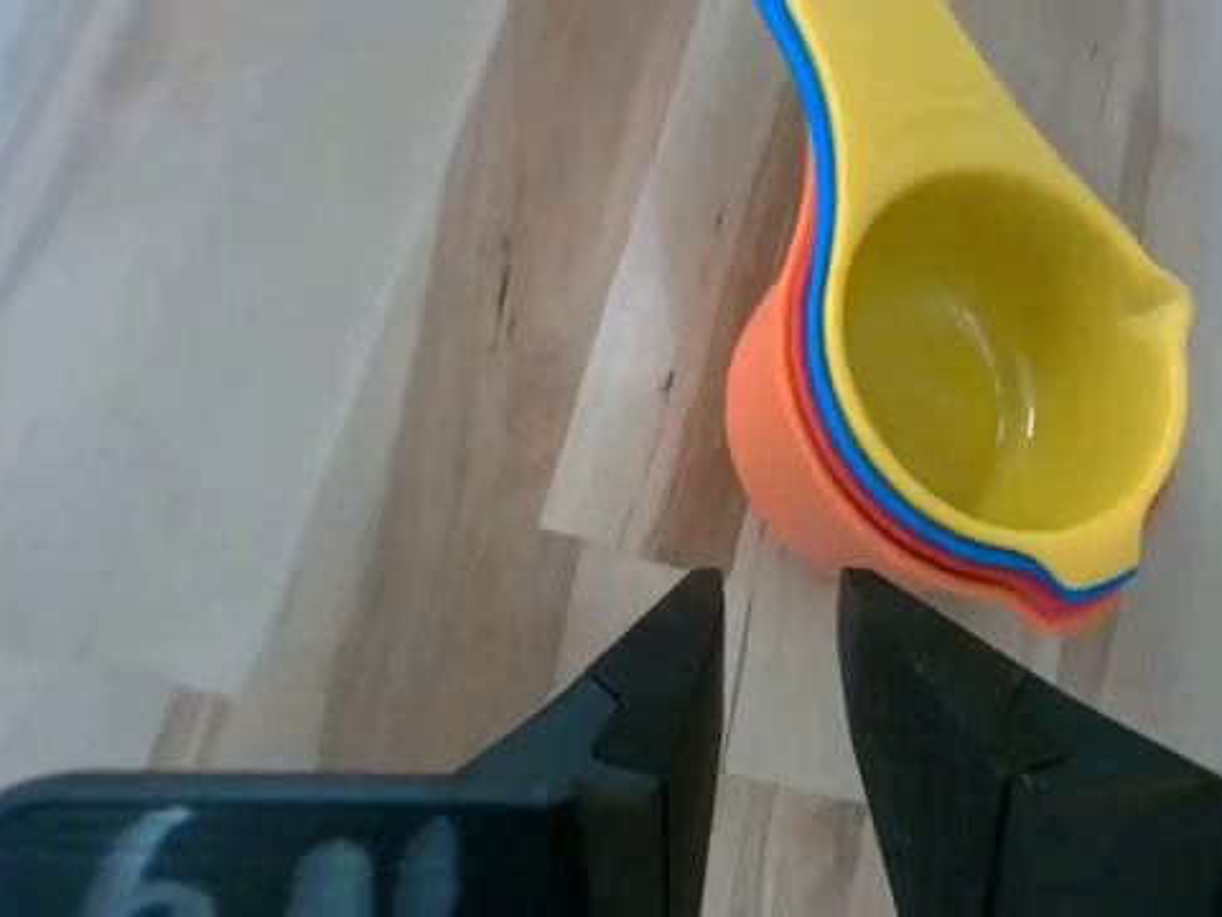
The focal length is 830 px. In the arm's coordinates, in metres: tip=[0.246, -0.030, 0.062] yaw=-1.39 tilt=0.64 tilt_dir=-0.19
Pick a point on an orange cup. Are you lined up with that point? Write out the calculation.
Orange cup: pixel (821, 523)
Spot straight below the gripper: (674, 635)
Gap right in the picture ≈ 0.019 m
Gap up in the picture ≈ 0.019 m
Picture right, in the arm's axes = (cos(yaw), sin(yaw)) = (cos(-1.39), sin(-1.39)) = (0.180, -0.984)
Picture up, in the arm's axes = (-sin(yaw), cos(yaw)) = (0.984, 0.180)
Move = gap right * picture right + gap up * picture up = 0.019 * (0.180, -0.984) + 0.019 * (0.984, 0.180) = (0.022, -0.015) m
Target = tip + move = (0.246, -0.030) + (0.022, -0.015) = (0.268, -0.045) m
Length of the move = sqrt(0.022^2 + (-0.015)^2) = 0.027 m
Lined up (within 0.02 m)? 0.027 >= 0.02, so no
